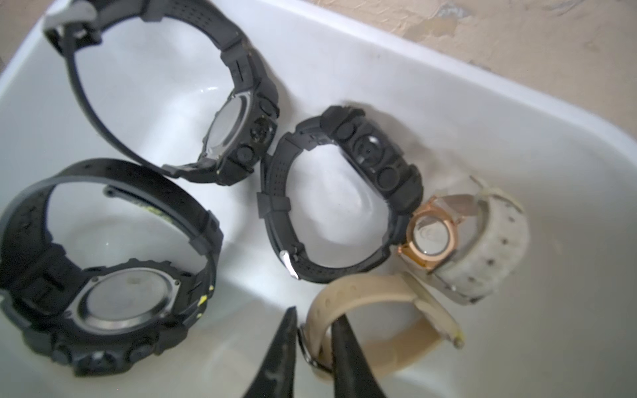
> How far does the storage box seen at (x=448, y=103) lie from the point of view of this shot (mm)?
86
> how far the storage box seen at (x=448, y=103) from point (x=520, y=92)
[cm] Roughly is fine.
2
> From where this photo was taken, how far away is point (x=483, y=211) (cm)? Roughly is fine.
8
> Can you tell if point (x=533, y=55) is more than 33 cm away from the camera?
no
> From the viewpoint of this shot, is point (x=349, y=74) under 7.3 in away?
yes
